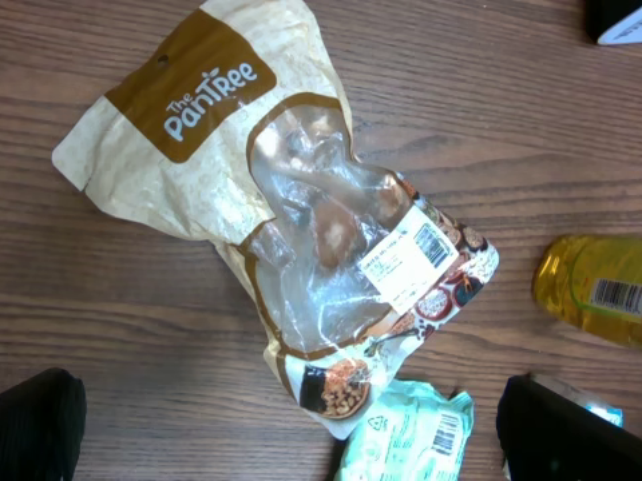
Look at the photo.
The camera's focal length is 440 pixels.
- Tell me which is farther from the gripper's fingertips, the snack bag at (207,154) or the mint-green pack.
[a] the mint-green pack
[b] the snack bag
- [a] the mint-green pack
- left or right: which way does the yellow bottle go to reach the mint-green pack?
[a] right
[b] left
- [b] left
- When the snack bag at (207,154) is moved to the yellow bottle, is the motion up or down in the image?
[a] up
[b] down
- [b] down
